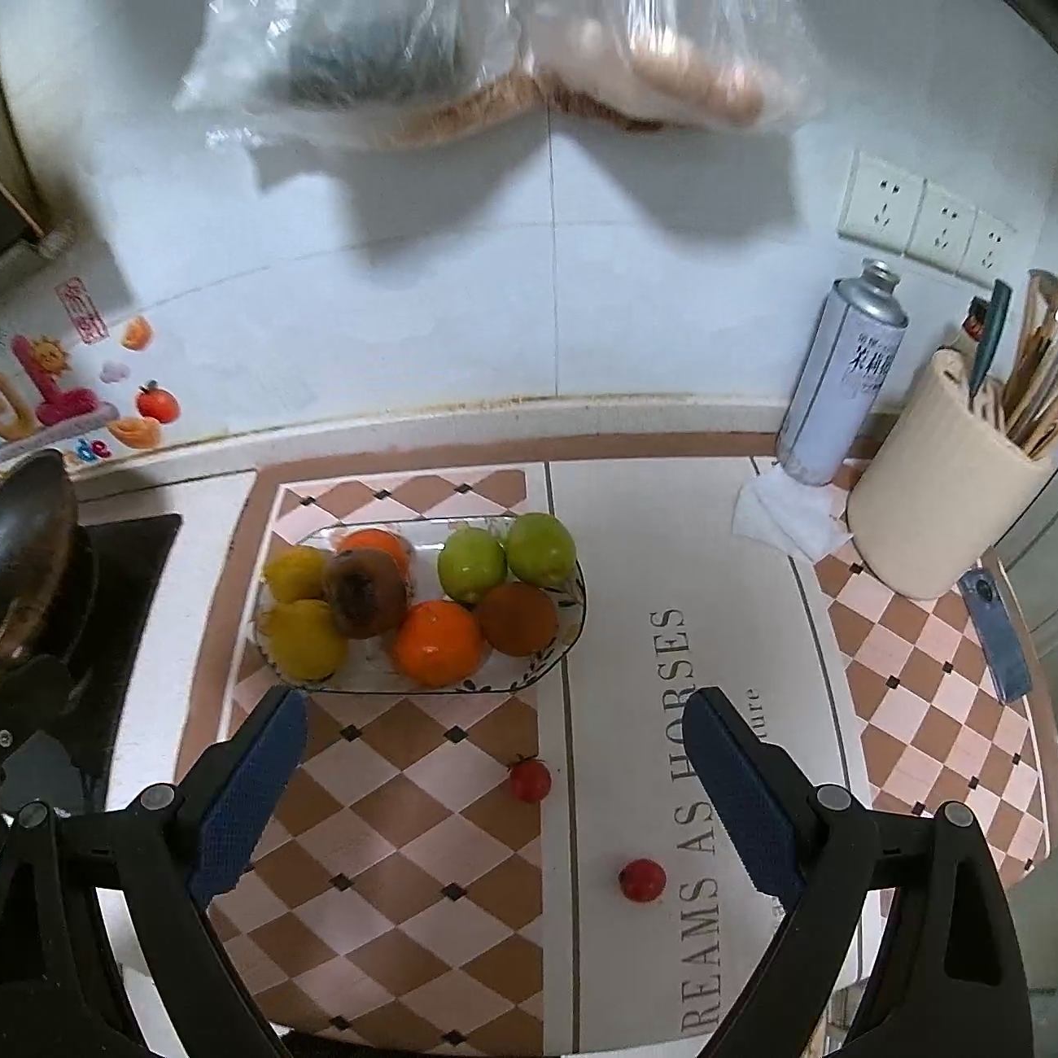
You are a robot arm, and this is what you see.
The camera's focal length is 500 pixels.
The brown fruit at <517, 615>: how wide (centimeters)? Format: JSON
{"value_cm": 5.4}
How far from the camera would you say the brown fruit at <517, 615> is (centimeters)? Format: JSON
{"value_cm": 35.2}
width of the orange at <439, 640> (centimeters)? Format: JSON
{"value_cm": 6.3}
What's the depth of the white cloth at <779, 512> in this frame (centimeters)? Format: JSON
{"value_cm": 42.9}
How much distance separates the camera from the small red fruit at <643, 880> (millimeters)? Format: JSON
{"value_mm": 267}
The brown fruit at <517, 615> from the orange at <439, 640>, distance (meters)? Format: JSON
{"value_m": 0.057}
